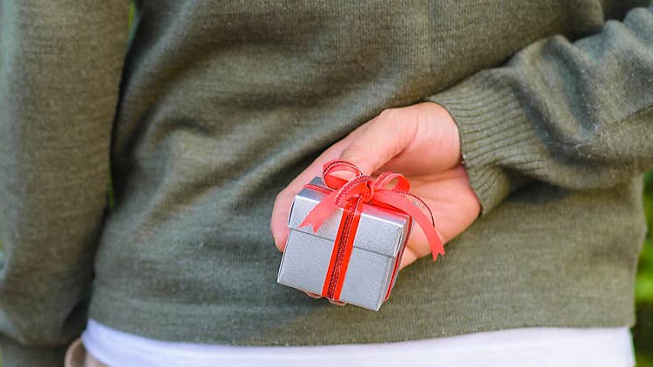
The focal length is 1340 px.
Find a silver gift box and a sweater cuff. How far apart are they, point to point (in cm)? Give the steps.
Silver gift box: at (363, 256), depth ≈ 77.2 cm
Sweater cuff: at (489, 136), depth ≈ 84.5 cm
Difference in the image plane ≈ 11.0 cm
Depth difference = 84.5 − 77.2 = 7.3 cm
Straight-line distance = √(difference in the image plane² + depth difference²) = √(11.0² + 7.3²) = 13.2 cm
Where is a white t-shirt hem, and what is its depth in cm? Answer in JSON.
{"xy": [369, 358], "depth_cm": 84.5}
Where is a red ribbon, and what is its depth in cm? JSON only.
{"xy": [353, 210], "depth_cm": 76.7}
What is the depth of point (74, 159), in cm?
94.3
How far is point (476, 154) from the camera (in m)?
0.84
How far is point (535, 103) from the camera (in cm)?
85.0
